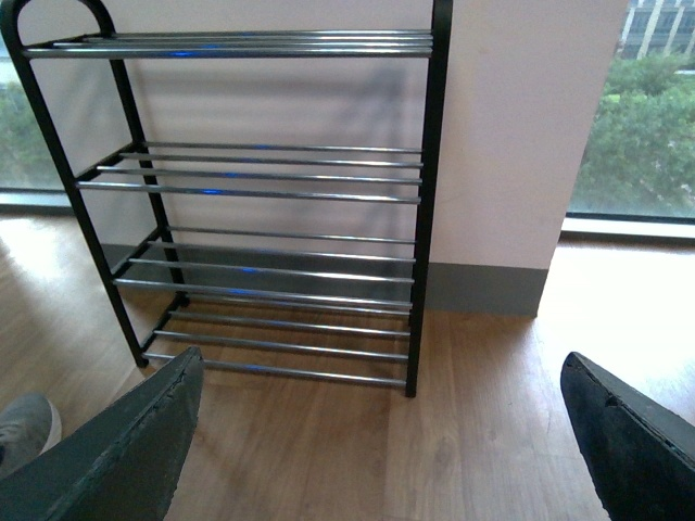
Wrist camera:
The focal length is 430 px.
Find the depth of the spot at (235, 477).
about 60.2 centimeters
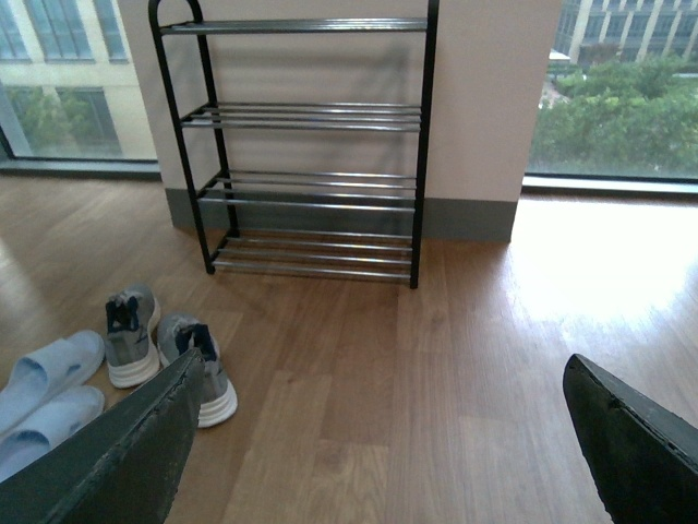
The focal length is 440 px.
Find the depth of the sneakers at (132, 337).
about 74.8 centimeters
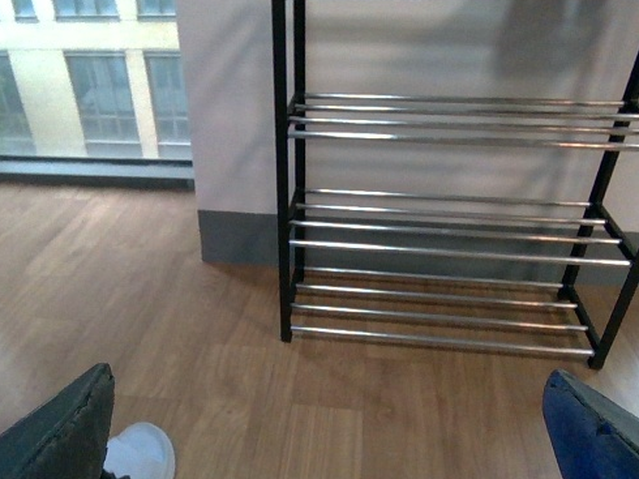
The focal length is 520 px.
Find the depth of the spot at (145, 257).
about 112.1 centimeters
